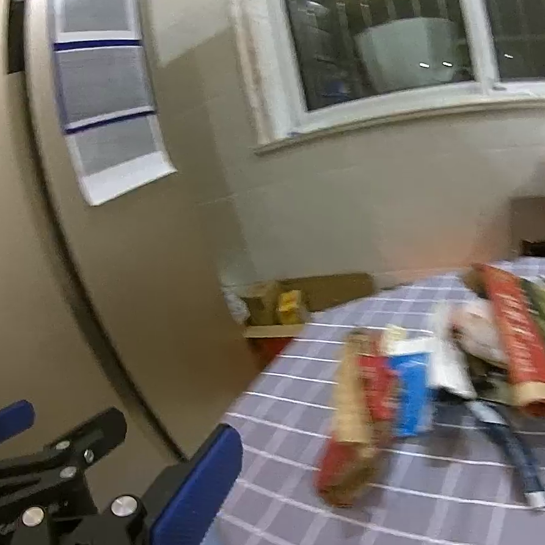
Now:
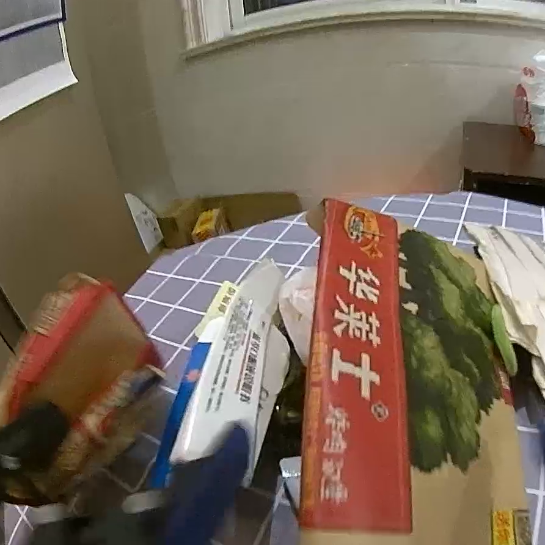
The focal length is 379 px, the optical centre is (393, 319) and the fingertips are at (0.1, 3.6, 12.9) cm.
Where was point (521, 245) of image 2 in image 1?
out of view
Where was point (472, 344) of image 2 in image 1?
out of view
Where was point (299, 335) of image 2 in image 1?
[480, 331]
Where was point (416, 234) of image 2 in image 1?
[525, 280]
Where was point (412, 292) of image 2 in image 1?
[532, 306]
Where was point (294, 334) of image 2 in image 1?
[474, 333]
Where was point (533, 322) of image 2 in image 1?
out of view
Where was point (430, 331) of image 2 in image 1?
[543, 321]
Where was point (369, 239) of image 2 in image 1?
[507, 282]
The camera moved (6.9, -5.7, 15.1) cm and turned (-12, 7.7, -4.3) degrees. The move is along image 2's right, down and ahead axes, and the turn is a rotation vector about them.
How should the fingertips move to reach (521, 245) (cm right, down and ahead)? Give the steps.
In image 1: out of view, so can't triangulate
Depth by eye ≈ 24.1 cm
Right of the camera ≈ 8.6 cm
Down from the camera ≈ -5.0 cm
From the fingertips = (right, down, depth) - fingertips = (8.6, -5.0, 24.1) - (0.1, 3.6, 12.9) = (8.5, -8.6, 11.2) cm
Between the fingers? no
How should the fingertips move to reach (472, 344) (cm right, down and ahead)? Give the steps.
In image 1: out of view, so can't triangulate
Depth by eye ≈ 15.6 cm
Right of the camera = (x - centre x) × depth / focal length = (472 - 393) × 15.6 / 379 = 3.3 cm
Down from the camera = (y - centre y) × depth / focal length = (344 - 319) × 15.6 / 379 = 1.0 cm
From the fingertips = (right, down, depth) - fingertips = (3.3, 1.0, 15.6) - (0.1, 3.6, 12.9) = (3.2, -2.6, 2.7) cm
Between the fingers? no
